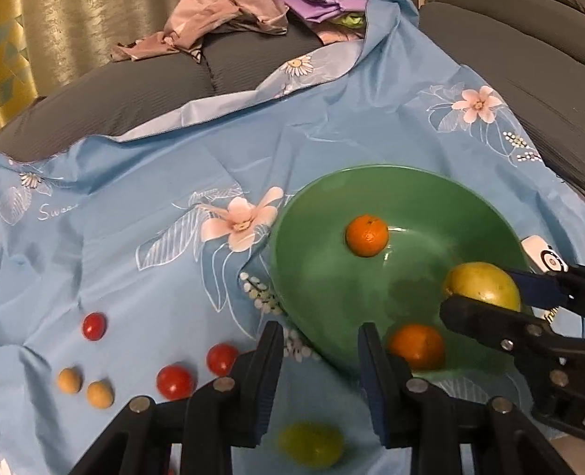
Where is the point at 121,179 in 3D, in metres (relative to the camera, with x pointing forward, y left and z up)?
(0.442, 0.309, 0.108)

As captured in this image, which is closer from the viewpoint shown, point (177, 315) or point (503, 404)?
point (503, 404)

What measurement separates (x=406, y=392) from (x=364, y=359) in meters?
0.029

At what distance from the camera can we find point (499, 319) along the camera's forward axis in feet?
0.298

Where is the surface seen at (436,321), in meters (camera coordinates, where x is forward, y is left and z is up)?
(0.225, -0.128, -0.074)

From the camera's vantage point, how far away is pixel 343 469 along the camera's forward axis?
13.7 centimetres

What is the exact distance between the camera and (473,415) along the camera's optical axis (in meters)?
0.057

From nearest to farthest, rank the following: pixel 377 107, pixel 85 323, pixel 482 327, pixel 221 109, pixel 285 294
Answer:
pixel 482 327 < pixel 285 294 < pixel 85 323 < pixel 221 109 < pixel 377 107

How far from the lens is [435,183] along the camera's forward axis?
25.5cm

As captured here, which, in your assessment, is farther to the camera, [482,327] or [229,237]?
[229,237]

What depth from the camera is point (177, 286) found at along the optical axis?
27.4 centimetres

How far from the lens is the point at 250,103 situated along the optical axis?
1.672ft

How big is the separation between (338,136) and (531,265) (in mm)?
357

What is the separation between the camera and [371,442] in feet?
0.466

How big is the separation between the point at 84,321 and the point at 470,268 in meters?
0.331

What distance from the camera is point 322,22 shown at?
20.78 inches

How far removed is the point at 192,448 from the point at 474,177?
0.486m

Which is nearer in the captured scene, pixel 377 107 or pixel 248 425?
pixel 248 425

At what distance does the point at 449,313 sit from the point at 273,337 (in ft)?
0.263

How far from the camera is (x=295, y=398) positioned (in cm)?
18.5

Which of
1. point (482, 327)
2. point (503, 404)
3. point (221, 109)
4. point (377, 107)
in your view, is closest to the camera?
point (503, 404)

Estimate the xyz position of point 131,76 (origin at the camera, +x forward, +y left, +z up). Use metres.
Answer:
(0.425, 0.319, 0.313)

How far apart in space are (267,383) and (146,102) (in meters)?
0.547
